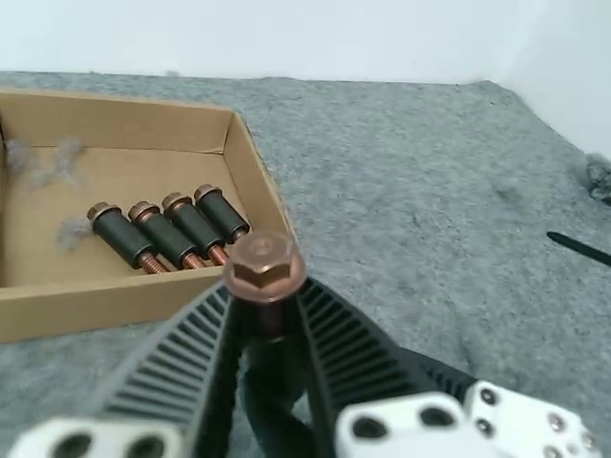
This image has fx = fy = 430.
In this image, the depth of point x=244, y=201 is roughly 0.379 m.
The estimated distance from point x=263, y=256 to point x=181, y=179 is 0.290 m.
In the depth comparison of point x=53, y=311 and point x=298, y=287, the closer one is point x=298, y=287.
